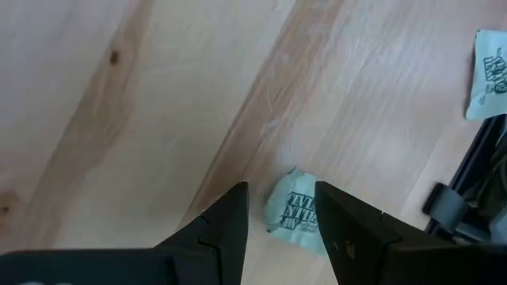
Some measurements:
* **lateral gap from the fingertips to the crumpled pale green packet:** 0.009 m to the right
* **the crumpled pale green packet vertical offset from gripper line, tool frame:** 0.018 m down
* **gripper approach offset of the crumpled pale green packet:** 0.008 m
